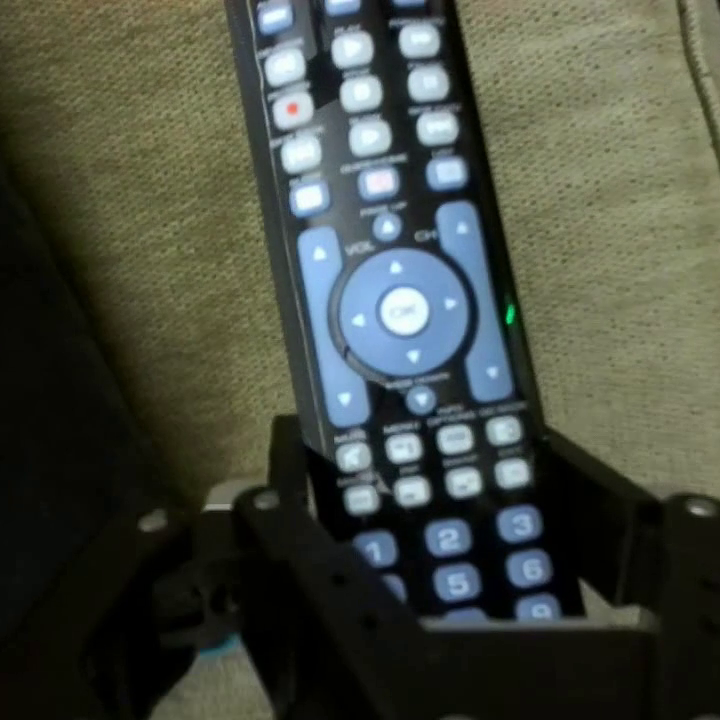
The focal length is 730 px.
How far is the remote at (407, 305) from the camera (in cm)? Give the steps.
Real span ≈ 5.0 cm
Endpoints: (284, 332), (512, 283)
Apparent span = √((512 − 284)² + (332 − 283)²) = 233 px
Distance from the camera = focal length × real span / apparent span = 730 × 5.0 / 233 = 15.7 cm
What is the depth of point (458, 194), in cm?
15.6
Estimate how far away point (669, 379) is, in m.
0.290
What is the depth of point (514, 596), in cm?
14.9
